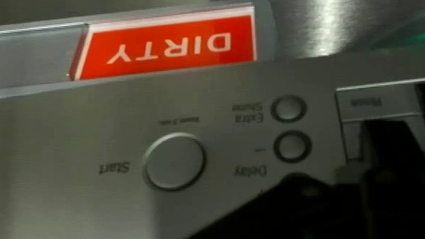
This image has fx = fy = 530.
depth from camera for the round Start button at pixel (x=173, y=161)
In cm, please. around 18.4 cm
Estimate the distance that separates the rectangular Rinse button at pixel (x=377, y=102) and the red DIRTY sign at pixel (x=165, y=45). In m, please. around 0.102 m
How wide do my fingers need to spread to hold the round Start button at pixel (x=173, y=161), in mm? around 23 mm
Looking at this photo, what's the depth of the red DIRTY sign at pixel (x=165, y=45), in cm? around 23.7 cm
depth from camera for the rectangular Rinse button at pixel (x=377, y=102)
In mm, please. around 193 mm
